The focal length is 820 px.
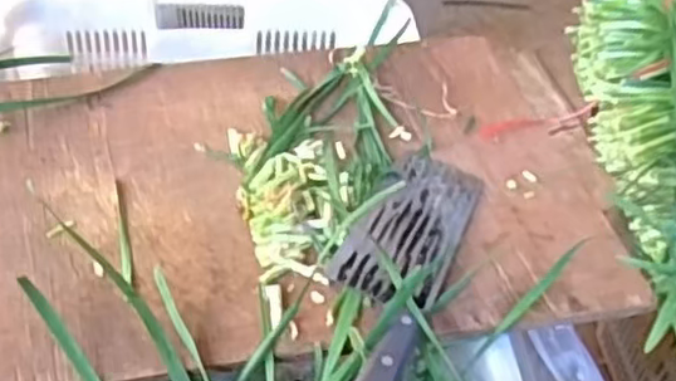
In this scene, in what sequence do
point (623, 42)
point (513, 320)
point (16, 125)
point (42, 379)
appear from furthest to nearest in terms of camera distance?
1. point (623, 42)
2. point (16, 125)
3. point (513, 320)
4. point (42, 379)

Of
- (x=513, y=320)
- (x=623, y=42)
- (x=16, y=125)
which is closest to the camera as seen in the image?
(x=513, y=320)

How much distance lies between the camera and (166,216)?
0.67 metres

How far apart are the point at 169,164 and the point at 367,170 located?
17.4 cm

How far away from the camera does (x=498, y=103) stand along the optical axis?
82.2 centimetres

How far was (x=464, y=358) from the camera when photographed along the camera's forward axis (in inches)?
25.12

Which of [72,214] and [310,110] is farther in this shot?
[310,110]

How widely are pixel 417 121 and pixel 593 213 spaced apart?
0.556 feet

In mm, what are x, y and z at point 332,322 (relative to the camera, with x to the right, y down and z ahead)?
(-5, 97, 607)

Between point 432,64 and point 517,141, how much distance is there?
0.413 ft

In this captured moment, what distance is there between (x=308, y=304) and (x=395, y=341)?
0.07 metres

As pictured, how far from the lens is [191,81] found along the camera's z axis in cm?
79.7

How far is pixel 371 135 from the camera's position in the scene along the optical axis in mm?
762

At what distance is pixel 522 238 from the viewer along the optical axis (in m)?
0.70

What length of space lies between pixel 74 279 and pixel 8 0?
44.6 centimetres

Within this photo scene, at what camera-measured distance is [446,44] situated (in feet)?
2.92

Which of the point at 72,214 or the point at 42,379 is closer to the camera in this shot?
the point at 42,379

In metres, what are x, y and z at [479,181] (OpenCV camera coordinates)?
(0.121, -0.008, 0.737)

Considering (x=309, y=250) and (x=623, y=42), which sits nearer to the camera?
(x=309, y=250)

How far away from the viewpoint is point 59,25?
947 millimetres

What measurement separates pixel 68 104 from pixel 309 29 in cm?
35.0

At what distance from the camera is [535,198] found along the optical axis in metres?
0.73

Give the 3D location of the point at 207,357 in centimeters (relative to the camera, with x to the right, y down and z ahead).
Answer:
(-9.3, 12.0, 58.0)
